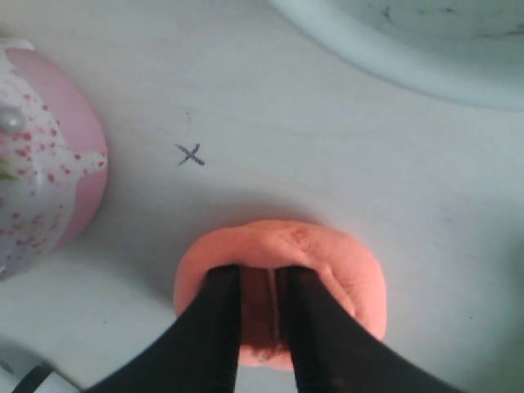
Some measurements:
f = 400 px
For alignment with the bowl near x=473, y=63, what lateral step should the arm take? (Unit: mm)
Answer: right: 35 millimetres
